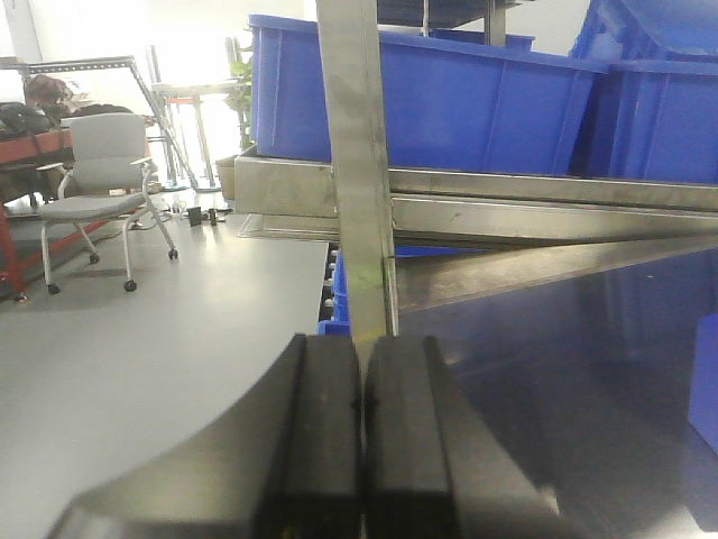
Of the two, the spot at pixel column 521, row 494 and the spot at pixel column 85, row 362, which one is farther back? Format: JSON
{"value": "spot at pixel column 85, row 362"}
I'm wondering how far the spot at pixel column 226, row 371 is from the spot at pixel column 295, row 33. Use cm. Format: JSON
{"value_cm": 134.9}
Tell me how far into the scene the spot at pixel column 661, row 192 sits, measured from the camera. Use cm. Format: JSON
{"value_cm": 69.5}
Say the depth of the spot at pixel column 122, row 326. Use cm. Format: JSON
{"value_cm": 218.9}
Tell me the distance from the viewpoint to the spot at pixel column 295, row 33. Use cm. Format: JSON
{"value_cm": 64.7}
